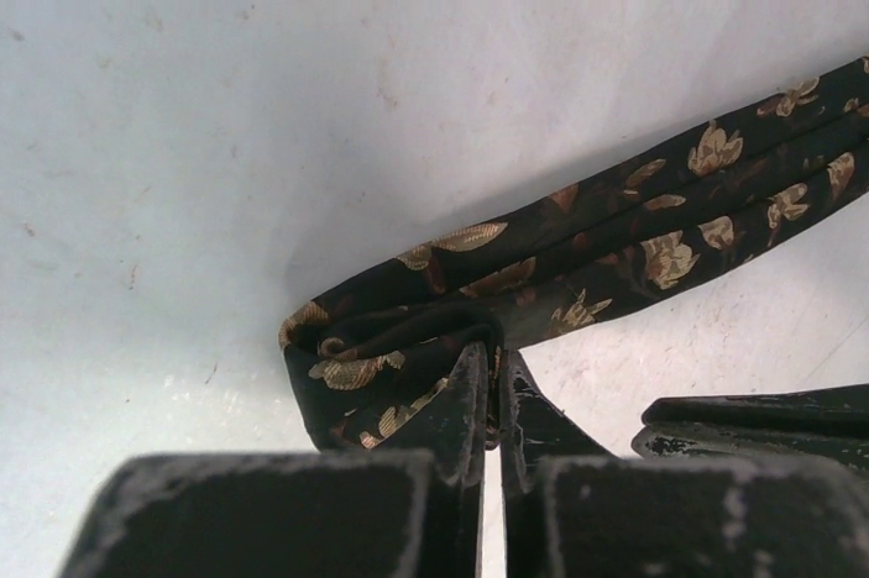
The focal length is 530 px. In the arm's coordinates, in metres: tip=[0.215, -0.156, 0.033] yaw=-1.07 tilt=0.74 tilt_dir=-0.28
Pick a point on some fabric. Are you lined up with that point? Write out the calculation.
Fabric: pixel (648, 229)
Spot straight below the gripper: (486, 353)
Gap right in the image ~ 0.080 m
Gap up in the image ~ 0.022 m
Image right, in the arm's axes = (cos(yaw), sin(yaw)) = (cos(-1.07), sin(-1.07)) = (0.480, -0.877)
Image up, in the arm's axes = (-sin(yaw), cos(yaw)) = (0.877, 0.480)
Move = gap right * image right + gap up * image up = 0.080 * (0.480, -0.877) + 0.022 * (0.877, 0.480) = (0.058, -0.060) m
Target = tip + move = (0.215, -0.156) + (0.058, -0.060) = (0.273, -0.216) m
Distance to move = sqrt(0.058**2 + (-0.060)**2) = 0.083 m
Lined up (within 0.02 m)? 0.083 >= 0.02, so no
